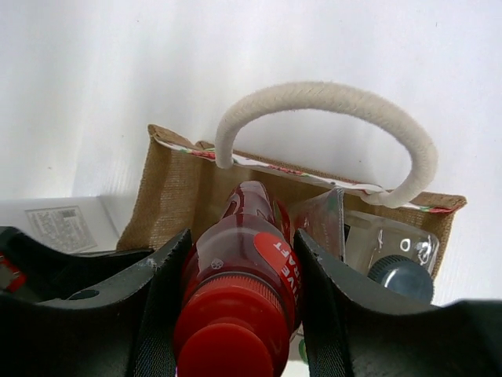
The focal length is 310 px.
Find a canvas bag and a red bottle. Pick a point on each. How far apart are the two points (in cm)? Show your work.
Canvas bag: pixel (183, 192), depth ≈ 26.5 cm
Red bottle: pixel (238, 322), depth ≈ 7.3 cm
Difference across the image ≈ 6.2 cm
Depth difference = 26.5 - 7.3 = 19.2 cm
Straight-line distance = √(difference across the image² + depth difference²) = √(6.2² + 19.2²) = 20.2 cm
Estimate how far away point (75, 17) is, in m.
0.361
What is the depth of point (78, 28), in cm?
36.1
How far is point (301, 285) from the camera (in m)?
0.110
